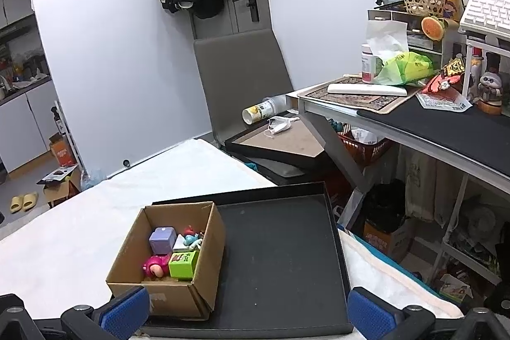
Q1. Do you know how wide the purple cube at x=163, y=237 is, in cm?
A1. Just about 5.1 centimeters.

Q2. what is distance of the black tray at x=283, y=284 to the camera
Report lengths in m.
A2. 0.531 meters, roughly.

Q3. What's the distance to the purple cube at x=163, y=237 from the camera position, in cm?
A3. That's 58.8 centimeters.

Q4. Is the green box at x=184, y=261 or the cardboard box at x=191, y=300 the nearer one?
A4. The cardboard box is nearer the lens.

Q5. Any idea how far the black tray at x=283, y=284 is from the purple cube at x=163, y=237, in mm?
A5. Straight line: 247 millimeters.

